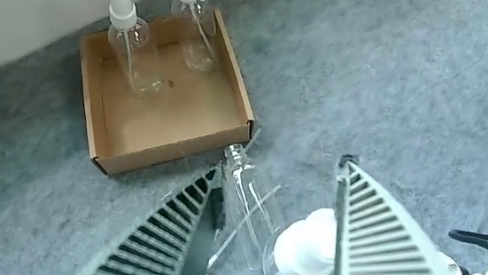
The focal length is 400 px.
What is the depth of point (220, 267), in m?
0.352
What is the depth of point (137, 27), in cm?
36.8
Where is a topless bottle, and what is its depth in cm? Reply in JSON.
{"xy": [242, 197], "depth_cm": 38.1}
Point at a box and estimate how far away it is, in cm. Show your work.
Pixel: (100, 117)
Endpoints: (85, 108), (240, 71)
Apparent size = sqrt((240 - 85)^2 + (108 - 71)^2) = 159 px
Real size ≈ 15.5 cm
Depth = focal length * real size / apparent size = 400 * 15.5 / 159 = 39.0 cm
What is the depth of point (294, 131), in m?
0.413
